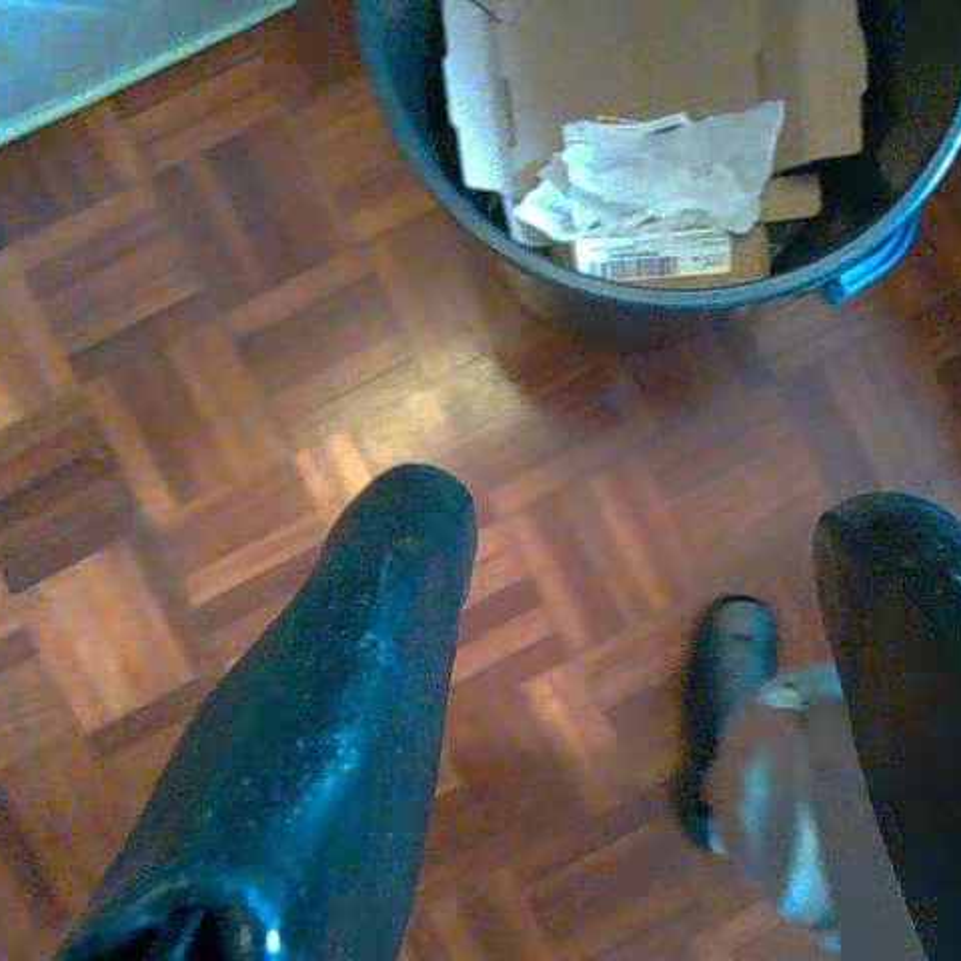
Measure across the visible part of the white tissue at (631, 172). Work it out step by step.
Real size ≈ 13.9 cm
Opposite edges: (541, 177), (771, 166)
Size in the image = √((771 − 541)² + (177 − 166)²) = 230 px
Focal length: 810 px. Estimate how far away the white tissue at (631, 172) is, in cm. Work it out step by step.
Depth = focal length × real size ÷ size in the image = 810 × 13.9 ÷ 230 = 49.0 cm
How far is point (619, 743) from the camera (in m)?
0.648
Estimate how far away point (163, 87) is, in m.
0.654
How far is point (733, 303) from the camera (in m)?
0.396
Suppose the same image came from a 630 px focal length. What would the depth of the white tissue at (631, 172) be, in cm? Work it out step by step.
Depth = focal length × real size ÷ size in the image = 630 × 13.9 ÷ 230 = 38.1 cm
